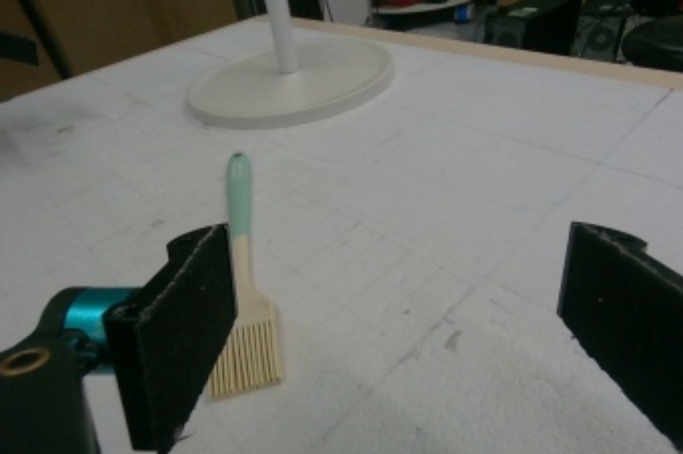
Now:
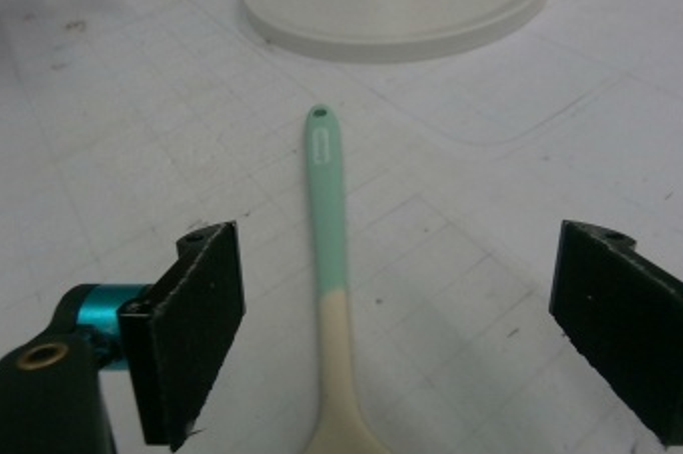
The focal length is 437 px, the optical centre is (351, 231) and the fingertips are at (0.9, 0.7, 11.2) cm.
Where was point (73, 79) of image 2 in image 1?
[65, 159]
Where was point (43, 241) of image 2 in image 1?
[51, 245]
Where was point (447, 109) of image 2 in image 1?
[320, 145]
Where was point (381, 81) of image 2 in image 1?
[280, 136]
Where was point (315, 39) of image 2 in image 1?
[236, 116]
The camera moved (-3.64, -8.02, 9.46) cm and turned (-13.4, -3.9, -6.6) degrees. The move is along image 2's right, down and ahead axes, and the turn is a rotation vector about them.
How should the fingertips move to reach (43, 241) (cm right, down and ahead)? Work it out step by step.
Match in image 1: (51, 245)
Lens distortion: small
Without the rotation = (51, 245) rotated by (13.4, 3.9, 6.6) degrees = (91, 111)
Parallax in y = 111 - 241 = -130 px
Pixels from centre = 111 - 231 = -120 px
Depth = (focal length × move down - pixels from centre × move ahead) / parallax = (437 × (-8.02) - (-120) × 9.46) / (-130) = (-3504.74 - (-1135.2)) / (-130) = -2369.54 / (-130) = 18.2 cm
Right of the camera ≈ -13.0 cm
Down from the camera ≈ 0.4 cm
From the fingertips = (right, down, depth) - fingertips = (-13.0, 0.4, 18.2) - (0.9, 0.7, 11.2) = (-13.9, -0.3, 7.0) cm
Between the fingers? no
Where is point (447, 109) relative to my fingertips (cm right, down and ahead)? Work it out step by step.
Match in image 1: (320, 145)
Lens distortion: small
Without the rotation = (320, 145) rotated by (13.4, 3.9, 6.6) degrees = (366, 30)
Parallax in x = 366 - 447 = -81 px
Pixels from centre = 366 - 351 = 15 px
Depth = (focal length × move right - pixels from centre × move ahead) / parallax = (437 × (-3.64) - 15 × 9.46) / (-81) = (-1590.68 - 141.9) / (-81) = -1732.58 / (-81) = 21.4 cm
Right of the camera = (x - centre x) × depth / focal length = (447 - 351) × 21.4 / 437 = 4.7 cm
Down from the camera = (y - centre y) × depth / focal length = (109 - 231) × 21.4 / 437 = -6.0 cm
From the fingertips = (right, down, depth) - fingertips = (4.7, -6.0, 21.4) - (0.9, 0.7, 11.2) = (3.8, -6.7, 10.2) cm
Between the fingers? no
